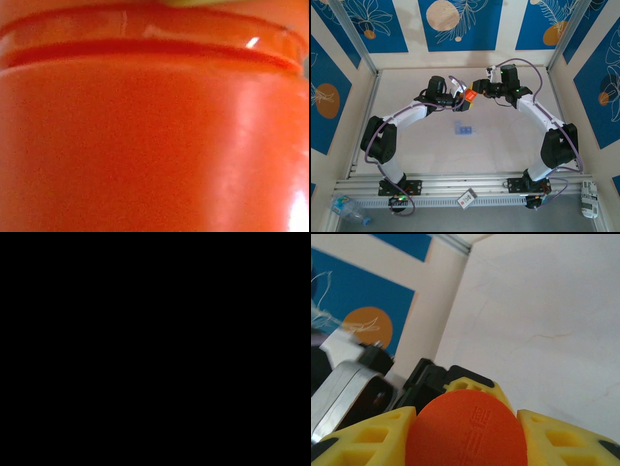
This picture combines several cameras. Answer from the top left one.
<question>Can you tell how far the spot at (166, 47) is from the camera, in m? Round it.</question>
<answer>0.05</answer>
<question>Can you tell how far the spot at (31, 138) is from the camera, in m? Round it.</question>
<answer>0.05</answer>
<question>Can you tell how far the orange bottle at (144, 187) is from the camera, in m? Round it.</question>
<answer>0.05</answer>
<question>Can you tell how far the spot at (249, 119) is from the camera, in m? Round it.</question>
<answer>0.05</answer>
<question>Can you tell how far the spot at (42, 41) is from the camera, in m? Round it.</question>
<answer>0.06</answer>
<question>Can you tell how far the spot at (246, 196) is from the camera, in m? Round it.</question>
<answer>0.05</answer>
